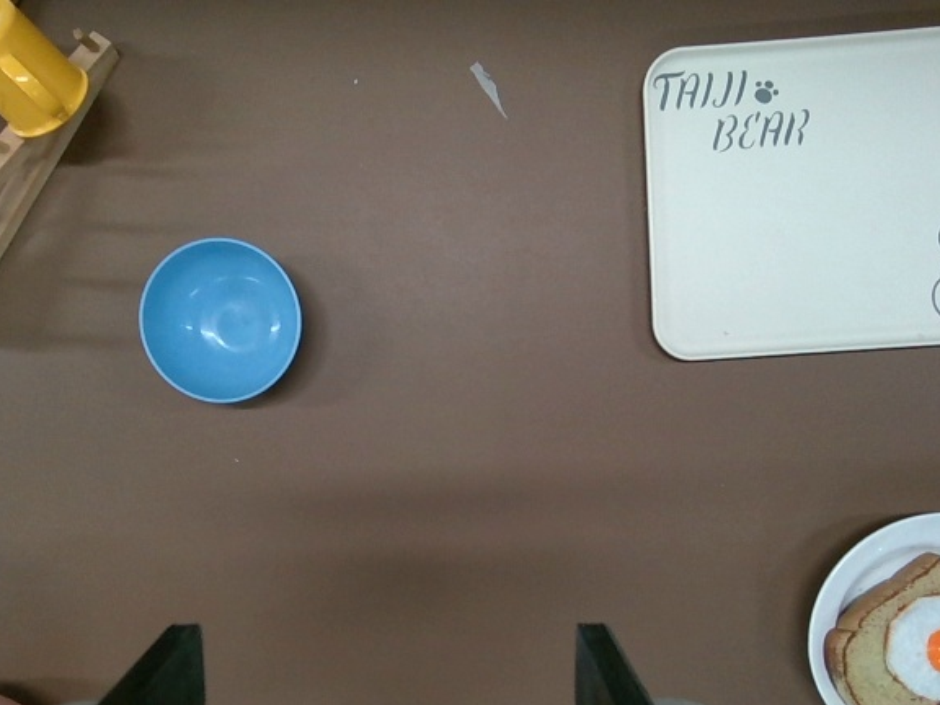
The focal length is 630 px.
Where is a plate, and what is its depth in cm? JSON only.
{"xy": [877, 555], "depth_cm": 54.7}
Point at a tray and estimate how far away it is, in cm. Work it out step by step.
Position in the image: (797, 162)
Edges: (794, 40), (806, 351)
Apparent span = √((806 - 794)² + (351 - 40)²) = 311 px
Real span ≈ 26.7 cm
Distance = focal length × real span / apparent span = 630 × 26.7 / 311 = 54.1 cm
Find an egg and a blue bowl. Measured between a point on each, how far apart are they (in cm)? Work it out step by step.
Egg: at (917, 635), depth ≈ 53.4 cm
Blue bowl: at (221, 317), depth ≈ 55.9 cm
Difference across the image ≈ 66.0 cm
Depth difference = 55.9 - 53.4 = 2.5 cm
Total distance = √(difference across the image² + depth difference²) = √(66.0² + 2.5²) = 66.0 cm
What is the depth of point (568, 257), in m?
0.555
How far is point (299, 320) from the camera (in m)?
0.521
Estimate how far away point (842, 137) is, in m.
0.542
